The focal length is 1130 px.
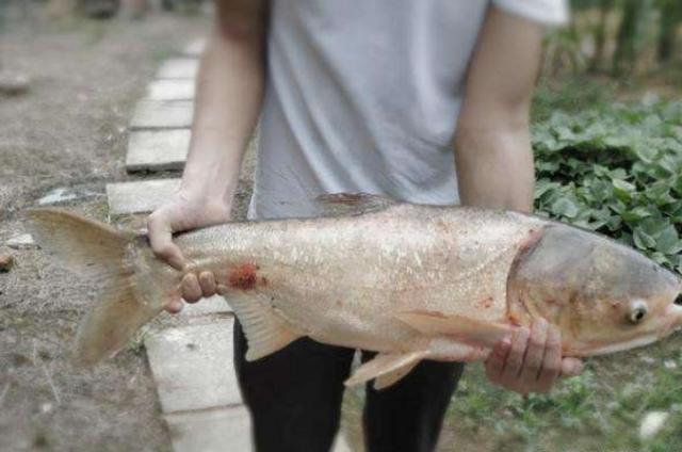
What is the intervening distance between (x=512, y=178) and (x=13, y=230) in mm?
3061

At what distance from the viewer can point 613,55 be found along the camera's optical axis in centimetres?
814

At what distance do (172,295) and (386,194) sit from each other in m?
0.43

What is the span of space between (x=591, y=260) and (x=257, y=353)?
1.94ft

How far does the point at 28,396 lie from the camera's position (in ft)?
11.0

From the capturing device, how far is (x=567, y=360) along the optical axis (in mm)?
1887

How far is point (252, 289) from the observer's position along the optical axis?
1.98m

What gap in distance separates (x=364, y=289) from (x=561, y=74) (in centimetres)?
644

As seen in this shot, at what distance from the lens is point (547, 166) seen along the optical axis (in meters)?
4.90

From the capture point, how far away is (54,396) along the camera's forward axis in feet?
11.0

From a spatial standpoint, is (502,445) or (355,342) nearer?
(355,342)

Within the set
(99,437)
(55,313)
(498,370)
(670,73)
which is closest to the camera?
(498,370)

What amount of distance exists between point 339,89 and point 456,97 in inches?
8.2

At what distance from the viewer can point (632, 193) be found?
4496 millimetres

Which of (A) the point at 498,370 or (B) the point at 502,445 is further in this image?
(B) the point at 502,445

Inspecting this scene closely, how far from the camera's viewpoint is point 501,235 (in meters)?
1.92

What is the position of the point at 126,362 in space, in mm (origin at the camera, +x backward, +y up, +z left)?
(-3588, -434, 681)

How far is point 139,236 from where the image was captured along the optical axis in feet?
6.47

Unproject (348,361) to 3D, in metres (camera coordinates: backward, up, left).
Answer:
(-2.13, -0.26, -0.02)

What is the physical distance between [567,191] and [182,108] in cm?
273

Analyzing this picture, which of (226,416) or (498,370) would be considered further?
(226,416)

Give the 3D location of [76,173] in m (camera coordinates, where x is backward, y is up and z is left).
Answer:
(-5.37, 0.25, 1.26)

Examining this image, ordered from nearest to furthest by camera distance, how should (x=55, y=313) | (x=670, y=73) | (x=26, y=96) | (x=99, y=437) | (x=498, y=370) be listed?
(x=498, y=370) < (x=99, y=437) < (x=55, y=313) < (x=26, y=96) < (x=670, y=73)
